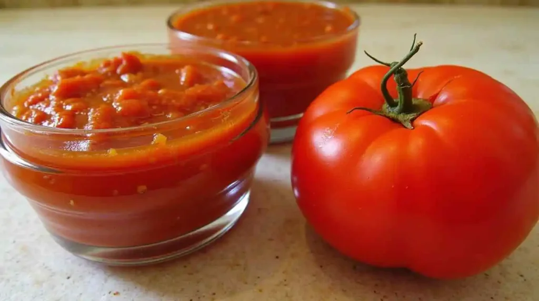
the tomato stem nub located at (403, 90) broader than 4 cm
(Y/N)

N.

